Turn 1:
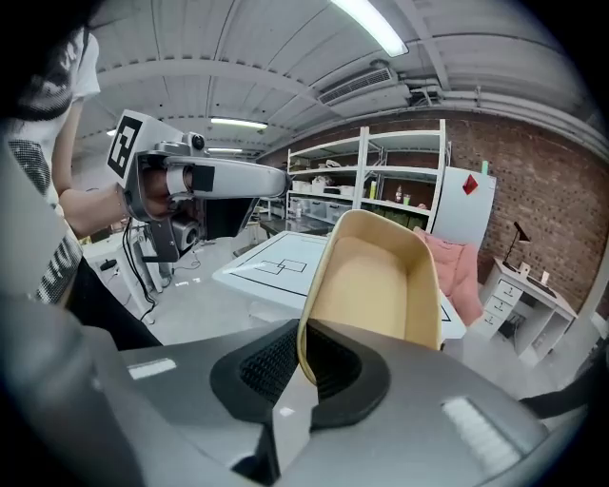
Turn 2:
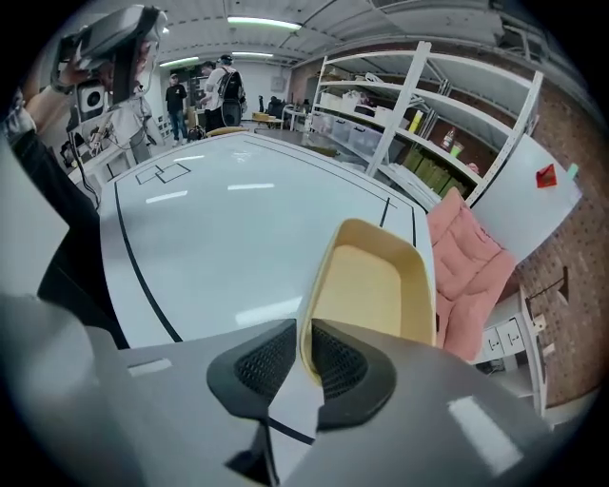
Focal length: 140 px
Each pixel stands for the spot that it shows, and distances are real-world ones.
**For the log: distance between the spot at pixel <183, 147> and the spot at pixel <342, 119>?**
They're about 2.06m apart.

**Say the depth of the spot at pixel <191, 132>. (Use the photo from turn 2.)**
The depth is 2.08m.

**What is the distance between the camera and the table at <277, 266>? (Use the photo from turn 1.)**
I'd estimate 0.54m.

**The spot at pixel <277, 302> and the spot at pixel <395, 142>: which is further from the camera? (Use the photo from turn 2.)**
the spot at pixel <395, 142>

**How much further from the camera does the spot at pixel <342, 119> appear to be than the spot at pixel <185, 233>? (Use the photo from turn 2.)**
The spot at pixel <342, 119> is 1.39m farther back.

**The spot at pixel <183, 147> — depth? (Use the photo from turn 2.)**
It's 0.37m away.

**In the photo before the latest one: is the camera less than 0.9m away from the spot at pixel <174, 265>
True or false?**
false

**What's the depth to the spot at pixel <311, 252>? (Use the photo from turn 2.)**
Roughly 0.19m.

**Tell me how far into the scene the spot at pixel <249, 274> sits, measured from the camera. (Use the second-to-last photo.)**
Maybe 0.48m.

